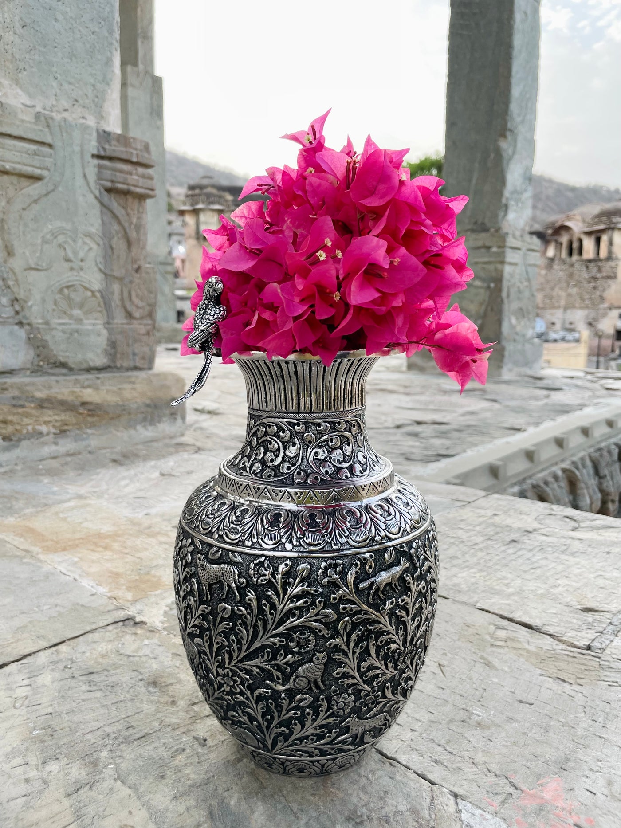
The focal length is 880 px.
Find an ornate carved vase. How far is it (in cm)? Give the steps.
Location: (306, 574)
Edge pixels: (306, 359), (306, 772)
Apparent size = 772 - 359 = 413 px
Real size: about 27.8 cm
Depth = focal length * real size / apparent size = 880 * 27.8 / 413 = 59.2 cm
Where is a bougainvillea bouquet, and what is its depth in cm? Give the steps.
Location: (343, 261)
Edge pixels: (206, 234), (465, 286)
Apparent size = sqrt((465 - 206)^2 + (286 - 234)^2) = 264 px
Real size: about 17.0 cm
Depth = focal length * real size / apparent size = 880 * 17.0 / 264 = 56.7 cm
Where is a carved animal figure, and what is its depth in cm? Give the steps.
Location: (205, 332)
Edge pixels: (184, 402), (217, 276)
Apparent size = sqrt((217 - 184)^2 + (402 - 276)^2) = 130 px
Real size: about 8.9 cm
Depth = focal length * real size / apparent size = 880 * 8.9 / 130 = 60.2 cm
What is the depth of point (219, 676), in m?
0.60
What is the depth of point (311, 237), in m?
0.55
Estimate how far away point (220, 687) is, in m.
0.60
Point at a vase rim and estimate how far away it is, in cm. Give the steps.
Location: (313, 358)
Edge pixels: (230, 358), (401, 351)
Apparent size = sqrt((401 - 230)^2 + (358 - 351)^2) = 171 px
Real size: about 11.4 cm
Depth = focal length * real size / apparent size = 880 * 11.4 / 171 = 58.7 cm
